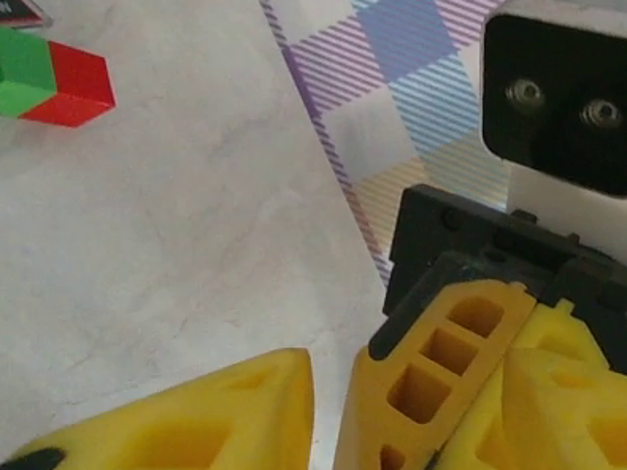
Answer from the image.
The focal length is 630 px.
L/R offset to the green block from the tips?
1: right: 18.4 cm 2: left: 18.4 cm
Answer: 2
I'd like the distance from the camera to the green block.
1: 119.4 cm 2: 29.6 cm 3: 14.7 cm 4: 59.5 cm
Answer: 2
